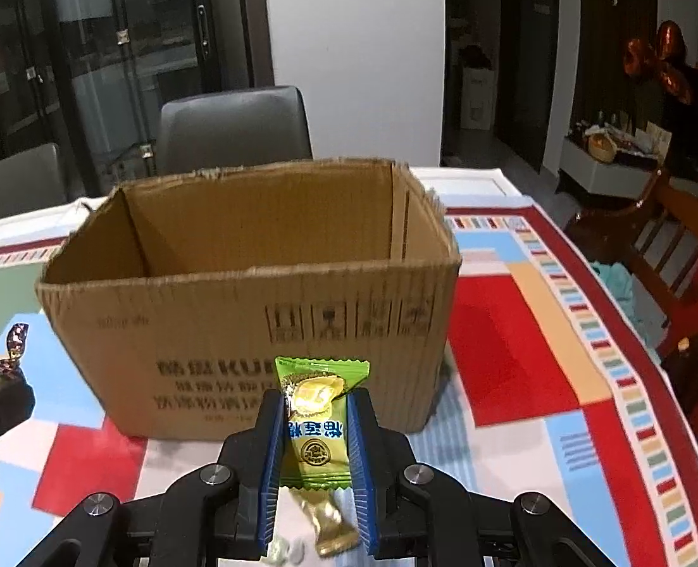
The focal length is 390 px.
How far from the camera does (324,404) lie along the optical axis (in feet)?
0.364

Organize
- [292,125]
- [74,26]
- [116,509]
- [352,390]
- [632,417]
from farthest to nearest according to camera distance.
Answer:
[74,26] → [292,125] → [632,417] → [352,390] → [116,509]

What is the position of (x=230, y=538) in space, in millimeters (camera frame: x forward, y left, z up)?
(58, 21, -47)

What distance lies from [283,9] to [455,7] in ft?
9.449

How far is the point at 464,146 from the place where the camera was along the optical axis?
2.932 meters

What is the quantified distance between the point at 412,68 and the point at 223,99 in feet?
2.298

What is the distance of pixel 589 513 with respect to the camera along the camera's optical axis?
0.670 feet

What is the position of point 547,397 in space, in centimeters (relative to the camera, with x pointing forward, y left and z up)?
(28.7, -16.8, -9.3)

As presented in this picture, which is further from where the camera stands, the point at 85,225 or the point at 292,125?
the point at 292,125

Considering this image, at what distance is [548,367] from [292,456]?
28.6cm

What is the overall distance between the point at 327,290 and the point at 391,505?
0.382 feet

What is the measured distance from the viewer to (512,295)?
39.0 centimetres

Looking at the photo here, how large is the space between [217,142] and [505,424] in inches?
33.15

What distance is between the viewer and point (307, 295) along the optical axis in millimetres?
176

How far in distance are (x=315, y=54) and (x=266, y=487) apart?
1343 millimetres

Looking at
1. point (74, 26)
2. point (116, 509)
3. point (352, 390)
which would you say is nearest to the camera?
point (116, 509)

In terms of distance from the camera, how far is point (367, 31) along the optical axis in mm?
1101

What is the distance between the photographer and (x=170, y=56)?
1.174 m

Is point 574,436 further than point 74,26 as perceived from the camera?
No

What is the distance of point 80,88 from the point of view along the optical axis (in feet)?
3.892

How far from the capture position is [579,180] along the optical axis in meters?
1.982

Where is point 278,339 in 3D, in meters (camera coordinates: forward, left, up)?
(0.192, 0.035, -0.028)

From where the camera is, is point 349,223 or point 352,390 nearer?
point 352,390
